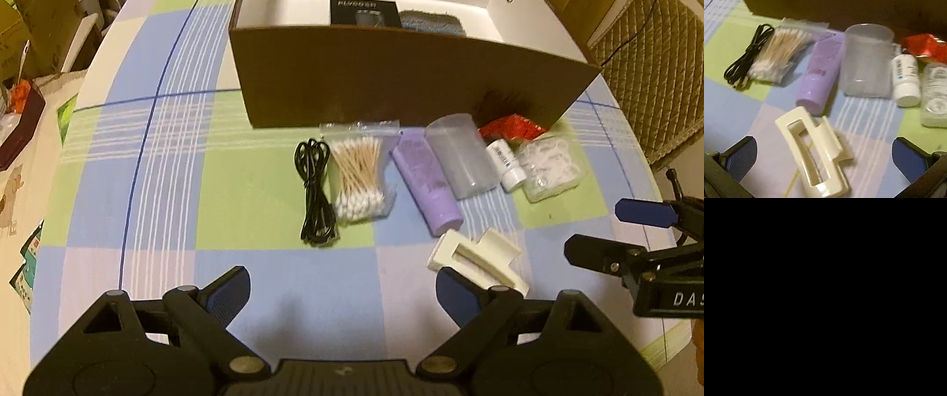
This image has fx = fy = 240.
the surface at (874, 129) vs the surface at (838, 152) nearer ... The surface at (838, 152)
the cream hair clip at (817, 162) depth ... 8 in
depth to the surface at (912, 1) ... 8 in
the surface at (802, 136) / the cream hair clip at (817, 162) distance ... 1 in
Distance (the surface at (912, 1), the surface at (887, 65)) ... 3 in
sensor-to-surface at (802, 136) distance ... 9 in
